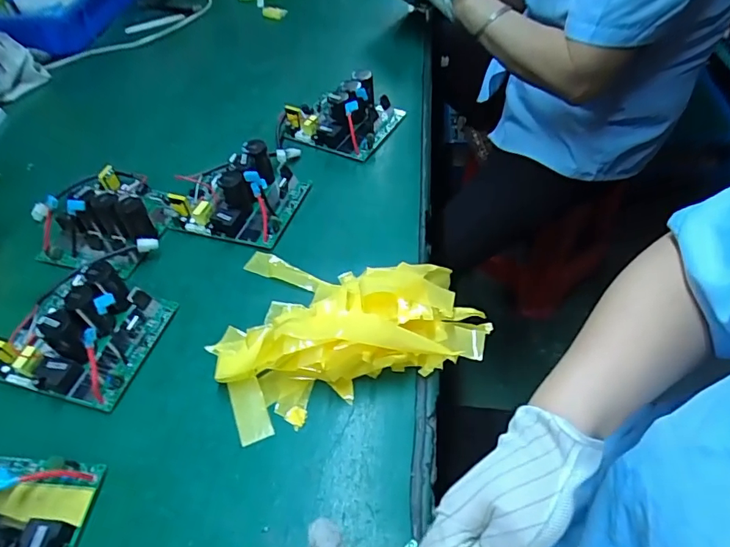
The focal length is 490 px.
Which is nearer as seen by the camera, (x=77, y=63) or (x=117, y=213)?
(x=117, y=213)

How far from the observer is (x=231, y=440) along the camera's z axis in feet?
1.351

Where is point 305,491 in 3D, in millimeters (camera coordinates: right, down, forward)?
(-47, 171, 381)

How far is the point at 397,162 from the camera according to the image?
2.079ft

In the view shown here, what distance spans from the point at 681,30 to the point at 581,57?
0.509ft

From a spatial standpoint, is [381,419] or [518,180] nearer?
[381,419]

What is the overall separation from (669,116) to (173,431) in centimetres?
88.6

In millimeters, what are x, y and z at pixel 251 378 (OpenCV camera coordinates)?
(-102, 94, 436)

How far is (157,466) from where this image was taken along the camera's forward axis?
0.400 m

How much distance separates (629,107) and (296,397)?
73.4 cm

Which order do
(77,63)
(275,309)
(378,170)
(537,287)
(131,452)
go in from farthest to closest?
(537,287) → (77,63) → (378,170) → (275,309) → (131,452)

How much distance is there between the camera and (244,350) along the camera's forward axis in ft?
1.483

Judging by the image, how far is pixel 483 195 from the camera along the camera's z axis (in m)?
0.964

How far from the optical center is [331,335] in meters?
0.401

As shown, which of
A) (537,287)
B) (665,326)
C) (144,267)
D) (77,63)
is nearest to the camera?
(665,326)

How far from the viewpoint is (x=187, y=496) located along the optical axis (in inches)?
15.18

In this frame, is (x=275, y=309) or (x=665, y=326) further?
(x=275, y=309)

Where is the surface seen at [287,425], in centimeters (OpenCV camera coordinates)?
(-6.6, 13.1, 41.7)

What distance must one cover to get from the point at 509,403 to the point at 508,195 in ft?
1.841

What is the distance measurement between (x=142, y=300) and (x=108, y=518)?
0.654 feet

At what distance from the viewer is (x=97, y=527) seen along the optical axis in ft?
1.221

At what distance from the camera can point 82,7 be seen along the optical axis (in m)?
0.878

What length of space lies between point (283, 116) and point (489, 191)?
1.511ft
